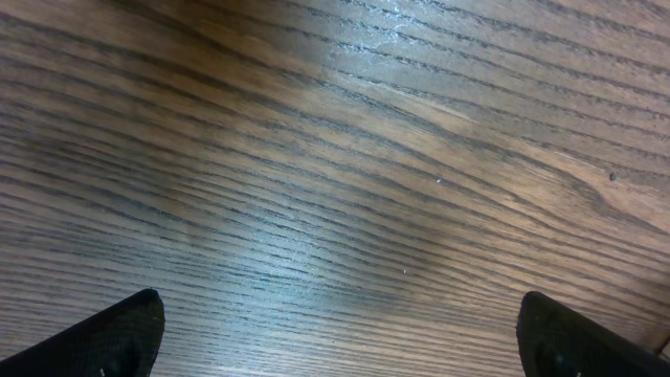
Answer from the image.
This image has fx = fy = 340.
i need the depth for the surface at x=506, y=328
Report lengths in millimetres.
154 millimetres
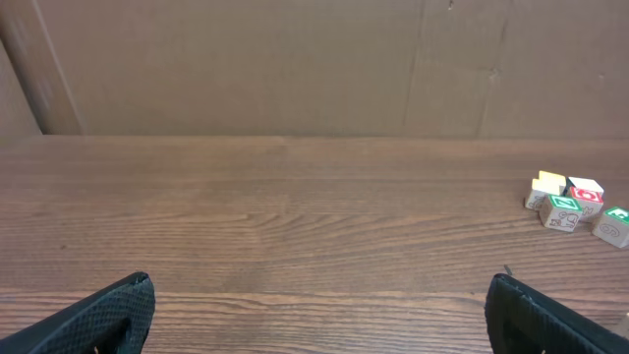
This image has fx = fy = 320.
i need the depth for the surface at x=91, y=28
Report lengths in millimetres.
547 millimetres
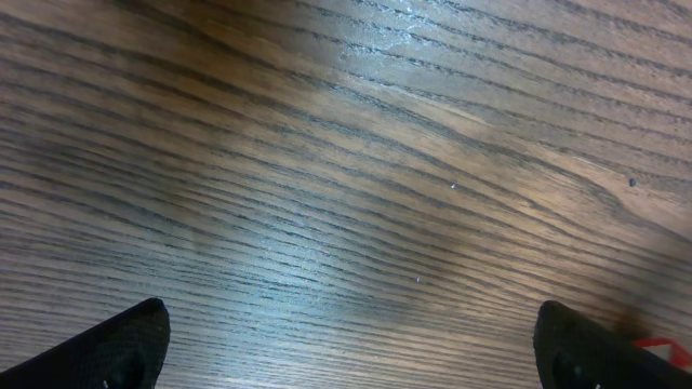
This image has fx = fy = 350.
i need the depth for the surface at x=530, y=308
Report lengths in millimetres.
146 millimetres
